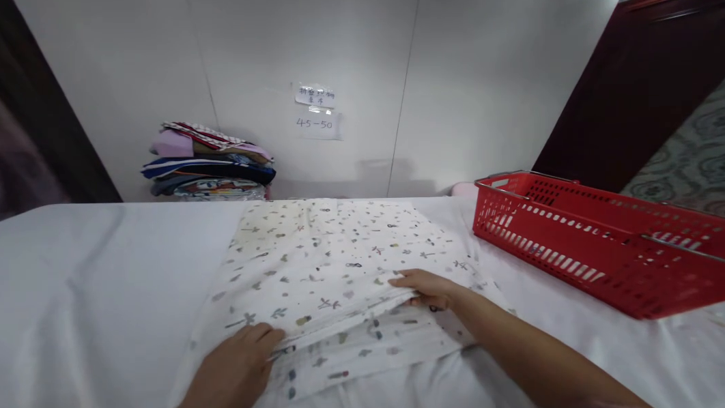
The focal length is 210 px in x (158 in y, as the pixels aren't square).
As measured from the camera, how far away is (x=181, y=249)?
1.749 ft

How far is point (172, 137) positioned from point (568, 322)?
4.582ft

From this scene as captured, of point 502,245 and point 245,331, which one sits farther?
point 502,245

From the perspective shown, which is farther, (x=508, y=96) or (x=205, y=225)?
(x=508, y=96)

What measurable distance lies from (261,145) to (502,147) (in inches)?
69.12

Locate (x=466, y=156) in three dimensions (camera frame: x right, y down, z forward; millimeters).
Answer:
(803, -488, 1566)

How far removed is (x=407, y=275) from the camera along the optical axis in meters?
0.449

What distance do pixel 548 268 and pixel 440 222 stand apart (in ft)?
1.025

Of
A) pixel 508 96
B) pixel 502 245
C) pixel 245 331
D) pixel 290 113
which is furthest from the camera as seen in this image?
pixel 508 96

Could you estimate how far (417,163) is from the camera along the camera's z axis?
1536 mm

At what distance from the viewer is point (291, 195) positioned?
4.576 feet

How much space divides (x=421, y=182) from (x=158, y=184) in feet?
4.949

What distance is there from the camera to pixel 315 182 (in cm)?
139.7

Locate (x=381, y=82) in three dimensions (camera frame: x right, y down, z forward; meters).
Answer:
(0.106, -0.928, 1.133)

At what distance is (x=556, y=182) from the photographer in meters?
0.687

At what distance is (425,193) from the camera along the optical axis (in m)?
1.704

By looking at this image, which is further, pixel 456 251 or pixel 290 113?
pixel 290 113

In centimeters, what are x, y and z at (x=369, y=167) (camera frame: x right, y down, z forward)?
(5.2, -34.4, 146.4)

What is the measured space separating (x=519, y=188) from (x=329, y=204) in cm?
69.5

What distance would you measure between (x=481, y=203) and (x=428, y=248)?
0.768 feet

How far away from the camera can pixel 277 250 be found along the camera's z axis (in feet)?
1.777

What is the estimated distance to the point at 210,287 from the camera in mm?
419

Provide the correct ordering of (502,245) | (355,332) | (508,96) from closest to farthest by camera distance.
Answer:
(355,332) → (502,245) → (508,96)
